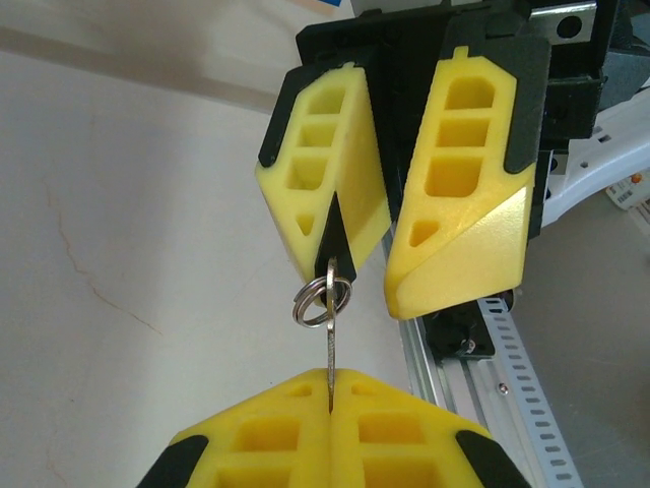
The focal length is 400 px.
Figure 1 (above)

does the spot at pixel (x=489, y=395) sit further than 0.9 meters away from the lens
no
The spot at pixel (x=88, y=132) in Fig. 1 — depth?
~0.410 meters
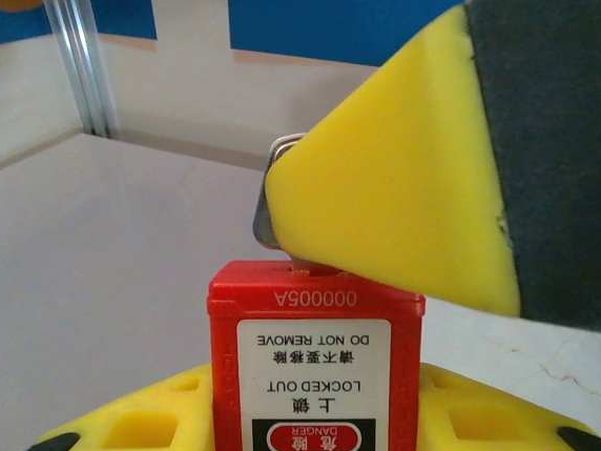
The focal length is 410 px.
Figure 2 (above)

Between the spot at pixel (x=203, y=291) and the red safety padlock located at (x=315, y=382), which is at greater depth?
the spot at pixel (x=203, y=291)
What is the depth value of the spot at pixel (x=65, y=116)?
~0.611 meters
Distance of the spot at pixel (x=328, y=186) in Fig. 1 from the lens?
~0.097 meters
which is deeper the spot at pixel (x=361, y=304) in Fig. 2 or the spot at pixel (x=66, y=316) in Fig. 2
the spot at pixel (x=66, y=316) in Fig. 2
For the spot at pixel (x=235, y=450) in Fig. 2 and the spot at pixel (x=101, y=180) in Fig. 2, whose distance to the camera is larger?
the spot at pixel (x=101, y=180) in Fig. 2
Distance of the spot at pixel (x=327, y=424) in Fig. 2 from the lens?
~0.072 meters
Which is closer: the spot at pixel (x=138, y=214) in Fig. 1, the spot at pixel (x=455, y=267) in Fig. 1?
the spot at pixel (x=455, y=267) in Fig. 1
